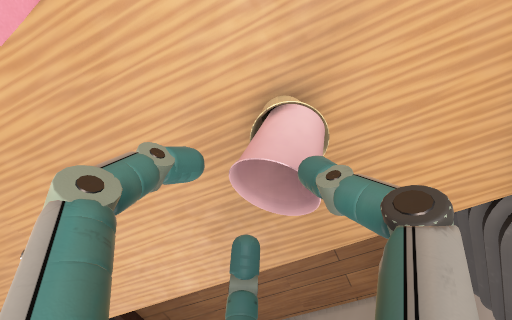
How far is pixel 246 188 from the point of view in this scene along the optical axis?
243mm

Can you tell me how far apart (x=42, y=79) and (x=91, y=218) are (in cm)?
38.3

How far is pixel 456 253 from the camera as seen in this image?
0.057 m

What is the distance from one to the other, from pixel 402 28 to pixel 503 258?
1.526 ft

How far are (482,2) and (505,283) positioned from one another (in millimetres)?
517

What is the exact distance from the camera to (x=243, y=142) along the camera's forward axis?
0.352m

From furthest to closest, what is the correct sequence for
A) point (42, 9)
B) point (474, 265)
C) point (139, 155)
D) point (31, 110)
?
point (474, 265), point (31, 110), point (42, 9), point (139, 155)

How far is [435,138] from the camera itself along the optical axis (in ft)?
1.109

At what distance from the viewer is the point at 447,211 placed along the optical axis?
0.207ft

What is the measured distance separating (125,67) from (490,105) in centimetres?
49.2

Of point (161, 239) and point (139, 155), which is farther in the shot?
point (161, 239)

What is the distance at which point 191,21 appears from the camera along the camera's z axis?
0.286 meters

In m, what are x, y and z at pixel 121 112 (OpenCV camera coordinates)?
(-0.194, -0.069, 0.339)

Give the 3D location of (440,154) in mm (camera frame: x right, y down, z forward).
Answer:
(274, -8, 348)

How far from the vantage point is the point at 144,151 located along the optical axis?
97mm

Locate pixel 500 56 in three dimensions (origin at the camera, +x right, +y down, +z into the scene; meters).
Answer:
(0.302, -0.128, 0.290)

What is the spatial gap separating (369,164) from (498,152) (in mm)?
183

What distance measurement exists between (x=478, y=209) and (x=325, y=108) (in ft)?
1.350

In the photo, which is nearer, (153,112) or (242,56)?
(242,56)

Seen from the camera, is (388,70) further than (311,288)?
No

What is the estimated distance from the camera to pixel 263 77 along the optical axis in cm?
31.1

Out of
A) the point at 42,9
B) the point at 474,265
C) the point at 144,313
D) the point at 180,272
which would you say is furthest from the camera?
the point at 144,313

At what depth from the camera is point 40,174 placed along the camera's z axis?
1.279ft
